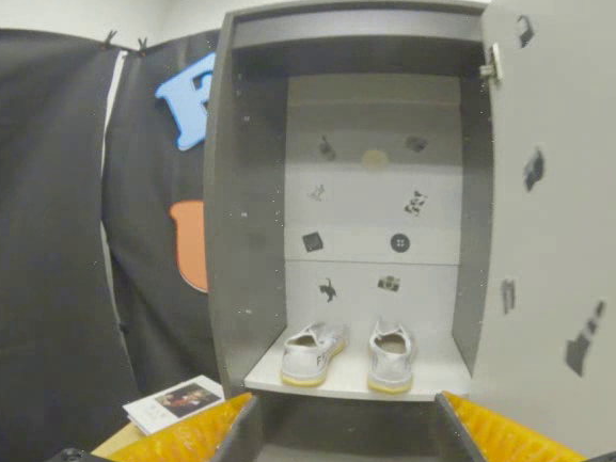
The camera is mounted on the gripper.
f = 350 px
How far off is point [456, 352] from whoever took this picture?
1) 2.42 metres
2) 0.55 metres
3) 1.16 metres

2)

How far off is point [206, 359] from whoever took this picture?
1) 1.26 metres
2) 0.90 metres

2)

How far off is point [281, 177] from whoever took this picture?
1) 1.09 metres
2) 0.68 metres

2)

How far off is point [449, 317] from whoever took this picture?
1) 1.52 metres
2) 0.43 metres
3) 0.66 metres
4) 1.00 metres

3)

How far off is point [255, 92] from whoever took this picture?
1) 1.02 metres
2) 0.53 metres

2)

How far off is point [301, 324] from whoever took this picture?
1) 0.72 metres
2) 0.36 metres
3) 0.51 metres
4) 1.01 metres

1)

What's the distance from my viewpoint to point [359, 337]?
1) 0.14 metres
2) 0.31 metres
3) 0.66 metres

3)

